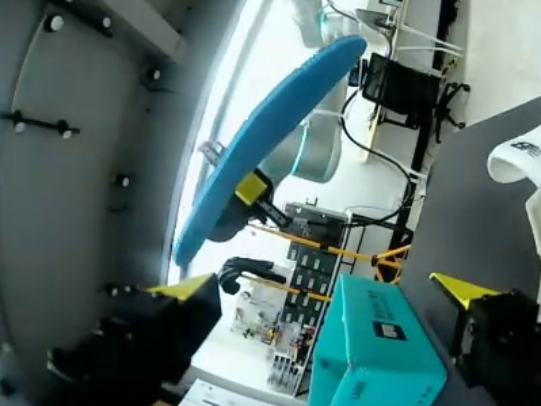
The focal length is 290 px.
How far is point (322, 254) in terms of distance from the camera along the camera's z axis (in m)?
2.84

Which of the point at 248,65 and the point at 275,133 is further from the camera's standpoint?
the point at 248,65

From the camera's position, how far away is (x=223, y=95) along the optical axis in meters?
3.10

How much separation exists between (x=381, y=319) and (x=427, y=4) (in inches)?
147.41

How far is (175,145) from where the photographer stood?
3.27 meters

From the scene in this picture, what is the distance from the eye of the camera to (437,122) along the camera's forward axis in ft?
7.84

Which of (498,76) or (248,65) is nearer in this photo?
(498,76)

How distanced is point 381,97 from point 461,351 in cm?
237.9

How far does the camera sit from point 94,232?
283.8 centimetres

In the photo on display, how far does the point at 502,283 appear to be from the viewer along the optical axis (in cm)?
25.8

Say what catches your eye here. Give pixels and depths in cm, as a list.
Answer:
- shoebox (376, 380): 31.9 cm

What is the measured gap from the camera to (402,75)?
202.7 centimetres

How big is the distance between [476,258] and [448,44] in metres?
2.93

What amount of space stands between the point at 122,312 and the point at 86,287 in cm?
359.7

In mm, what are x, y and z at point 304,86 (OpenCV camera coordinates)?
(21, -77, 177)

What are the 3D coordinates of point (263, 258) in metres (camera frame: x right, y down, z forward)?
(-0.089, 0.649, 3.312)

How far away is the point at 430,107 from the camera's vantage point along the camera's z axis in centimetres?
209.9

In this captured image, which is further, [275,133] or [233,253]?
[233,253]
